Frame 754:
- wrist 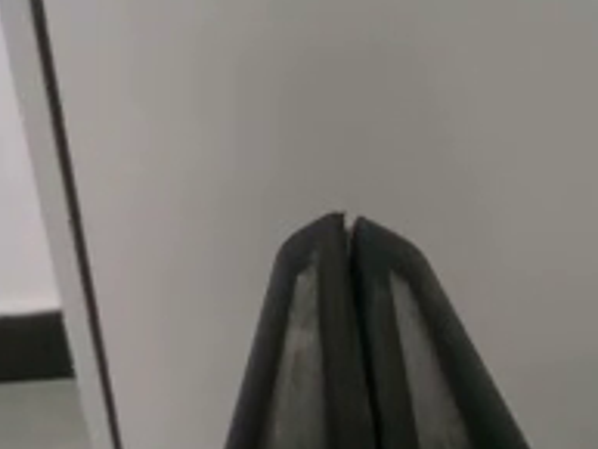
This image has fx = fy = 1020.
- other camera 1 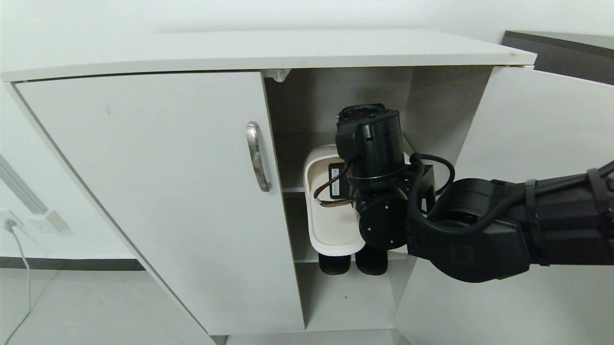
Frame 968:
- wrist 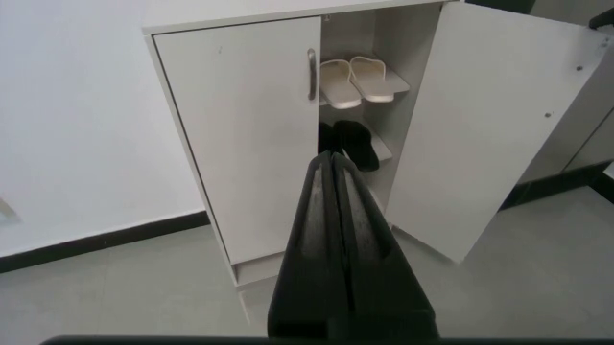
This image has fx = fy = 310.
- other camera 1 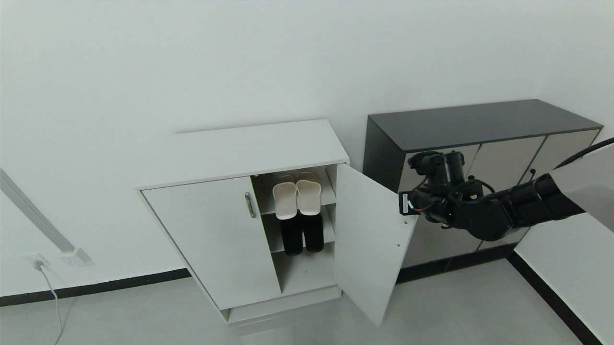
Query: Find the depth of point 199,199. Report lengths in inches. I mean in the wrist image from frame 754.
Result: 13.4
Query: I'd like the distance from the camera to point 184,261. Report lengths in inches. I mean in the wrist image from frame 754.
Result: 14.0
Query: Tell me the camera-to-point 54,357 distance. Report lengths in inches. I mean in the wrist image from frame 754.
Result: 30.2
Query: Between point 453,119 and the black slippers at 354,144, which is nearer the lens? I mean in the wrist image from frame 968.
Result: point 453,119
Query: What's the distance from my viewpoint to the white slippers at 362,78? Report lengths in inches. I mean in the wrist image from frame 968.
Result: 27.4
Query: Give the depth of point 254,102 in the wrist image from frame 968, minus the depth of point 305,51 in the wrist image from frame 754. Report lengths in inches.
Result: 8.8
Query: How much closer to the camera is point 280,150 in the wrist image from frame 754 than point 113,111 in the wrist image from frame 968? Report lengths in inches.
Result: 16.8
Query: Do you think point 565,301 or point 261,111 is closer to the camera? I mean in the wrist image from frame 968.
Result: point 261,111
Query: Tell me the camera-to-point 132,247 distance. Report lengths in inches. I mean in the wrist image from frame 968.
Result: 41.7
